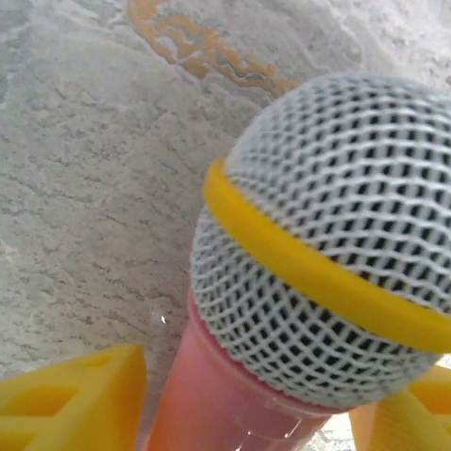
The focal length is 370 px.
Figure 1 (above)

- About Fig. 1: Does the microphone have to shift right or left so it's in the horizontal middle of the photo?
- left
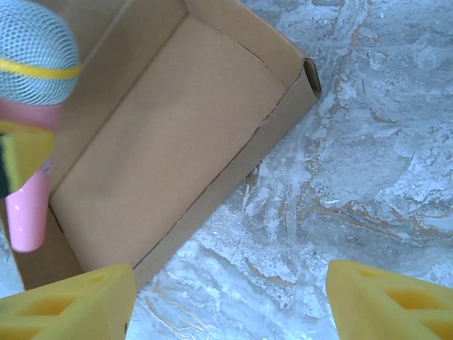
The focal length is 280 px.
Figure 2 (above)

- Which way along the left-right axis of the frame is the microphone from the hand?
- left
